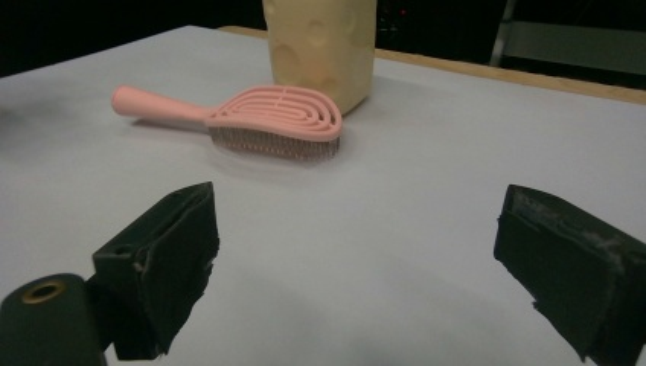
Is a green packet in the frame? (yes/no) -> No
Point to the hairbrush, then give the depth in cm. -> (259, 115), 27.0 cm
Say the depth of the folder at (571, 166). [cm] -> Not found
